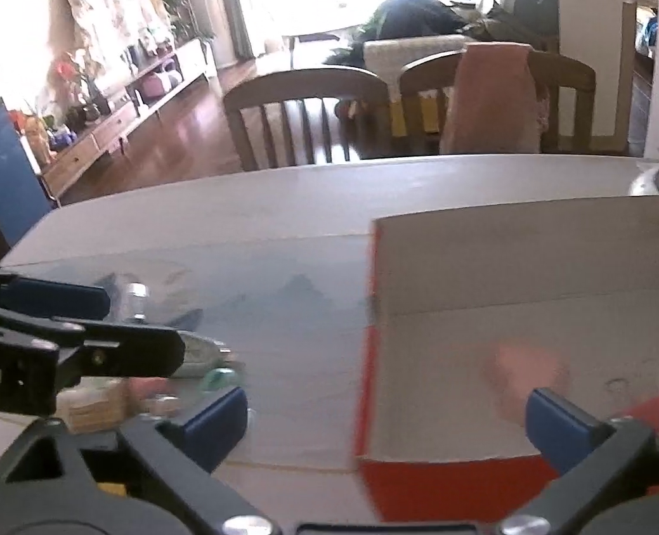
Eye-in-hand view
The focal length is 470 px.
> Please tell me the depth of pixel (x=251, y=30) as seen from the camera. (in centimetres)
383.0 cm
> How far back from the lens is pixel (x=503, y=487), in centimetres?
20.0 cm
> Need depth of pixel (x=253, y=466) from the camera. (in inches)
13.0 in
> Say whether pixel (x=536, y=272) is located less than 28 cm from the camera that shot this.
no
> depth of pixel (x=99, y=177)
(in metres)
2.726 m
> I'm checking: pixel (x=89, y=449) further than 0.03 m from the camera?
yes
